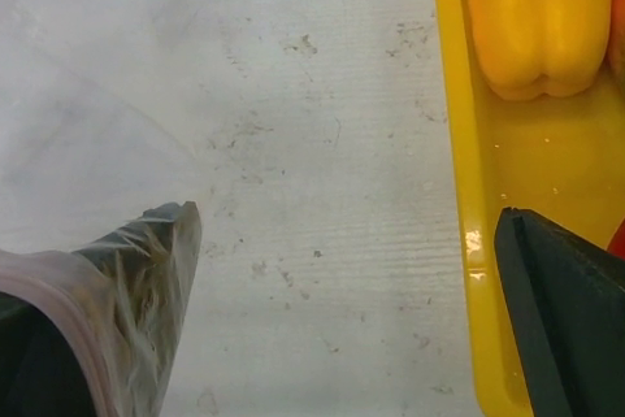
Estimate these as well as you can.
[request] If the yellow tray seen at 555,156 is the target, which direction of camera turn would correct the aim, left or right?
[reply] right
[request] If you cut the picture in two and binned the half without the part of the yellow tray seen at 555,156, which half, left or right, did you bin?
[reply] left
